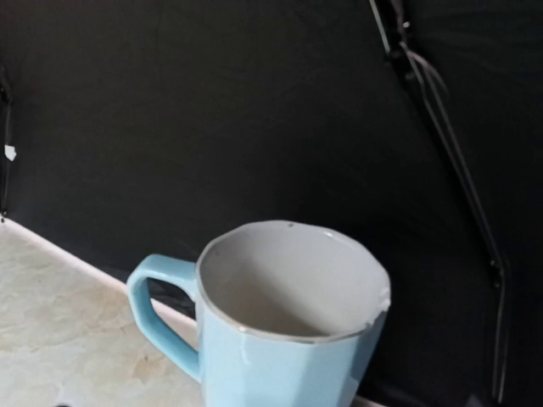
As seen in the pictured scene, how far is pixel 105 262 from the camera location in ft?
1.08

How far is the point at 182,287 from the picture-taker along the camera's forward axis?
0.19 metres

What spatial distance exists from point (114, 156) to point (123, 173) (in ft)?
0.04

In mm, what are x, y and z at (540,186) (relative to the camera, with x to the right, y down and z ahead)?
(122, -8, 173)

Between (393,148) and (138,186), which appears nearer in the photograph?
(393,148)

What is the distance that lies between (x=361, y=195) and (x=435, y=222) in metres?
0.04

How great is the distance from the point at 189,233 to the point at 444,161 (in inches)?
6.40

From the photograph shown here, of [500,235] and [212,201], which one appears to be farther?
[212,201]

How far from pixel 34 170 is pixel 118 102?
12.6 cm

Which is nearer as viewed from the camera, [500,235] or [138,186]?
[500,235]

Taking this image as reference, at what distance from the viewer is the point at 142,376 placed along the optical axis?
252 mm

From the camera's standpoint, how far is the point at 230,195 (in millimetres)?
250

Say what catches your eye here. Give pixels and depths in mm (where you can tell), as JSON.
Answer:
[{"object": "black underside", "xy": [254, 110], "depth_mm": 221}, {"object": "light blue mug", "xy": [280, 339]}]

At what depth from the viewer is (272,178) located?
0.23 m

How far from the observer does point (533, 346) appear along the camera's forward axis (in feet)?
0.67

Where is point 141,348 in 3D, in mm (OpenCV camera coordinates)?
(-84, 96, 273)

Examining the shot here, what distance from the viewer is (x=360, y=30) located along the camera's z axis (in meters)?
0.18

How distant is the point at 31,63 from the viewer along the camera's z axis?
11.18 inches
